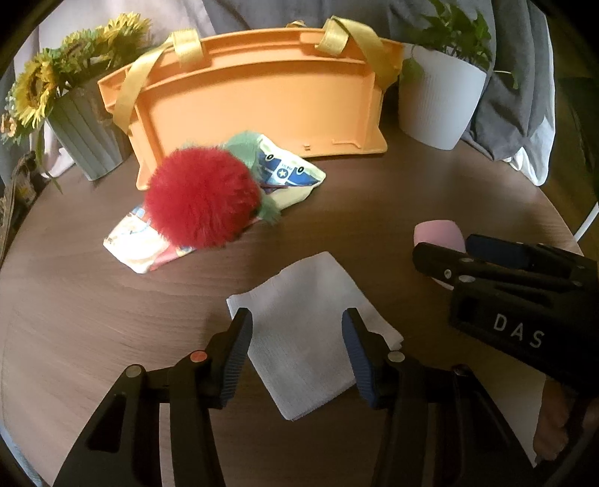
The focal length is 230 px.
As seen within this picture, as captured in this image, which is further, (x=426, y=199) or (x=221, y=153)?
(x=426, y=199)

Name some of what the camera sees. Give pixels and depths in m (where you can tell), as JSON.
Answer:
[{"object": "red pompom", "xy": [202, 197], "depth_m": 0.123}, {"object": "sunflower pot", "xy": [86, 131]}, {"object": "folded white cloth", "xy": [310, 337], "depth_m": 0.123}]

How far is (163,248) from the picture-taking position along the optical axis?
15.2cm

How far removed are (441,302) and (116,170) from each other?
441 mm

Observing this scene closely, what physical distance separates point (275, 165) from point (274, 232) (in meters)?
0.07

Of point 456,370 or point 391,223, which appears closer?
point 456,370

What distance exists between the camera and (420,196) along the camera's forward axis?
0.671 feet

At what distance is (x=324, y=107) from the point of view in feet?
0.62

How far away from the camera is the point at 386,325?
12.5cm

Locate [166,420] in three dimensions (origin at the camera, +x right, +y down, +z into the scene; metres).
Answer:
(-0.075, 0.096, 0.091)

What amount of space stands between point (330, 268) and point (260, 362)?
0.07 meters

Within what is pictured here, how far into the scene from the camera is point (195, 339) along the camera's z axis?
124mm

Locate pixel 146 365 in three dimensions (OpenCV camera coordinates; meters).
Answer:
(-0.095, 0.070, 0.110)

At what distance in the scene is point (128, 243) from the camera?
0.477ft

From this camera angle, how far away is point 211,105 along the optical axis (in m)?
0.16

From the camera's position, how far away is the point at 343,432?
9.3cm

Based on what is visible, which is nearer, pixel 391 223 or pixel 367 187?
pixel 391 223

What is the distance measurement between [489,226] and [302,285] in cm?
21.5
